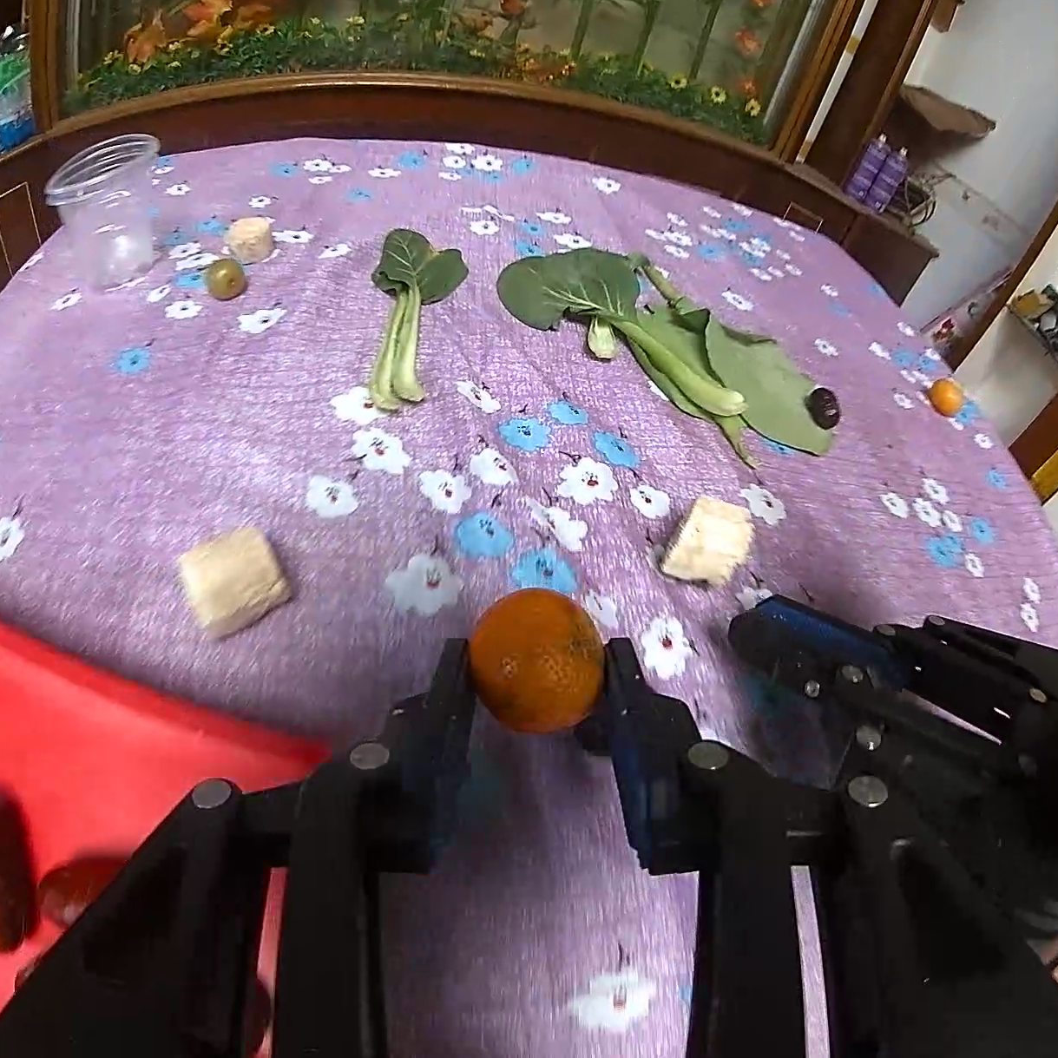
Which border of the frame, left or right, lies nearest the bottle located at (876, 154)? Right
Scanning the photo from the right edge inward, does the orange located at (533, 648) show up later than the bottle located at (876, 154)? Yes
Viewing this photo on a small screen that starts at the top and scrolls down, which of the orange located at (533, 648) or the bottle located at (876, 154) comes into view first? The bottle
If a radar at the camera scanned the scene, which of the bottle located at (876, 154) or the orange located at (533, 648) would give the shorter echo delay? The orange
